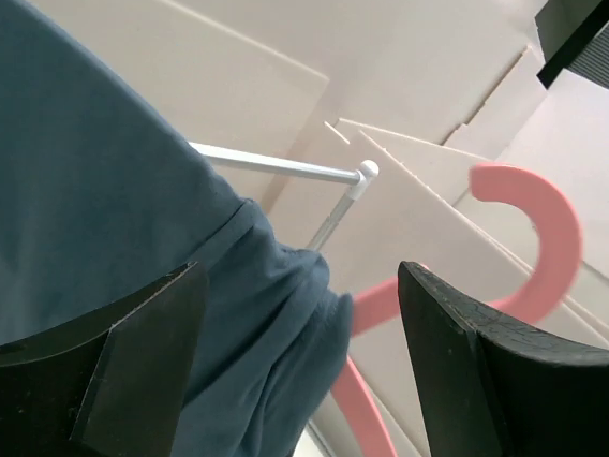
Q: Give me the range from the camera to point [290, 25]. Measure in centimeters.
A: 69.8 centimeters
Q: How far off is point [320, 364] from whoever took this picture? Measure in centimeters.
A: 18.4 centimeters
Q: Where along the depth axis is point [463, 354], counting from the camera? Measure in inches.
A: 3.4 inches
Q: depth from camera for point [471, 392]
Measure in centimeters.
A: 8.2 centimeters
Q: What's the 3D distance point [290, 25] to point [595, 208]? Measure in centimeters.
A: 160.8 centimeters
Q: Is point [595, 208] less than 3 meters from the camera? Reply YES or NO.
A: YES
